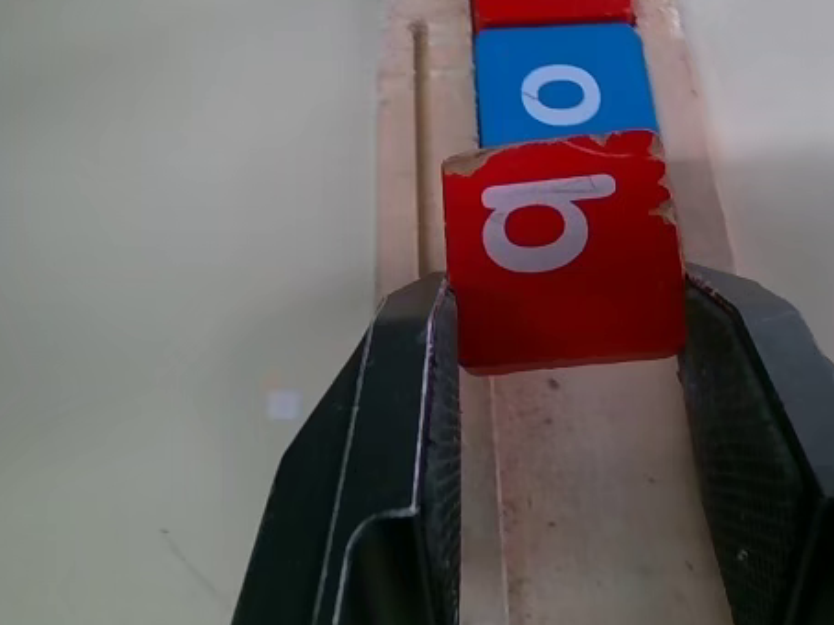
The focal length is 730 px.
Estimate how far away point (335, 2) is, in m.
0.14
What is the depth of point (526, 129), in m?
0.12
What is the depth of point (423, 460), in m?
0.06
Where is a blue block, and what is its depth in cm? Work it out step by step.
Location: (552, 81)
Edges: (477, 89), (645, 74)
Size in pixels = √((645 − 477)² + (89 − 74)²) = 169 px
Physical size ≈ 3.0 cm
Distance = focal length × physical size / size in pixels = 730 × 3.0 / 169 = 13.0 cm
